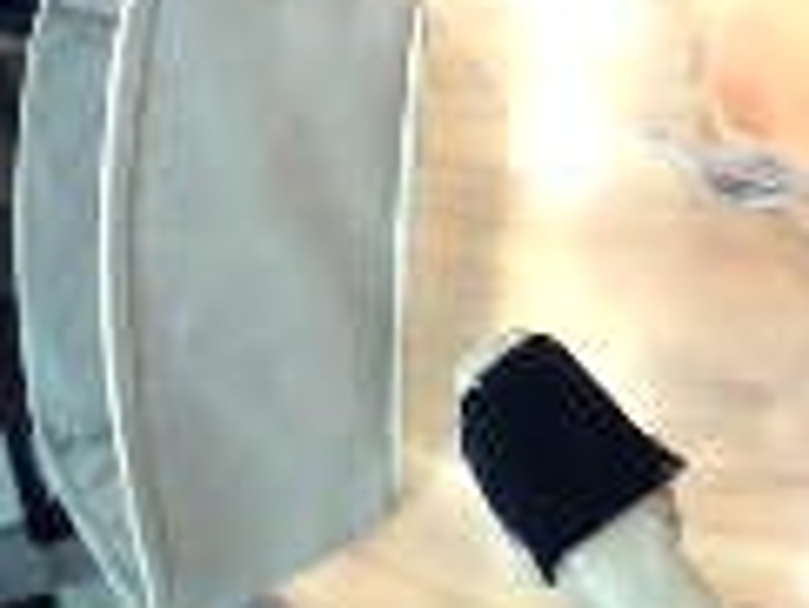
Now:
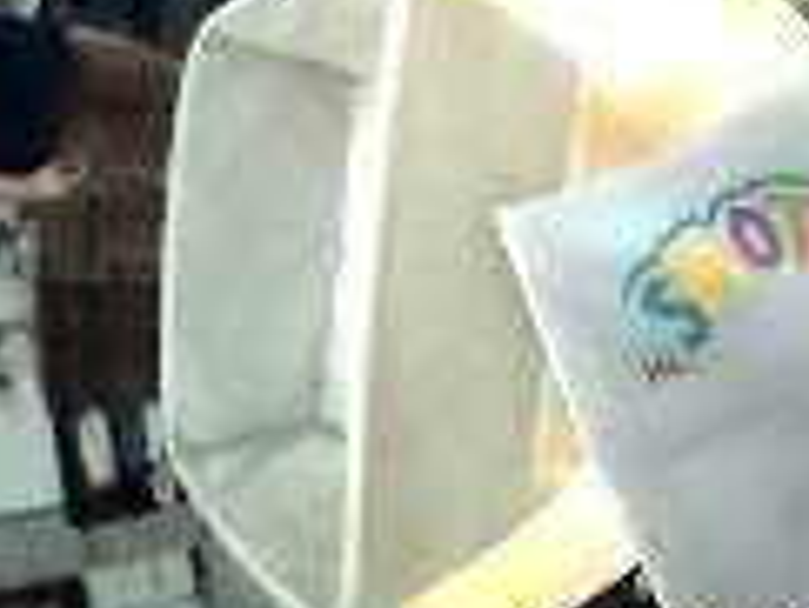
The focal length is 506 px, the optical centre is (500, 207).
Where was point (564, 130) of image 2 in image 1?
[402, 72]
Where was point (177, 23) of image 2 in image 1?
hidden
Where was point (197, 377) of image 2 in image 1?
[59, 368]
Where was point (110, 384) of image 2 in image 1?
hidden
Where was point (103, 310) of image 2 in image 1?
hidden
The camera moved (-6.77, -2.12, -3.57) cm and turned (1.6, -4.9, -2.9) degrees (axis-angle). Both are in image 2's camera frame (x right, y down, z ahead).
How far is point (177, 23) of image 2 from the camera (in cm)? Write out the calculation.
Match in image 1: hidden, so can't triangulate
Depth: about 219.9 cm
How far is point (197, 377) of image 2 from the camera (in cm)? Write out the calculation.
Match in image 1: (59, 368)
Lens distortion: too large to triangulate
Depth: about 34.0 cm
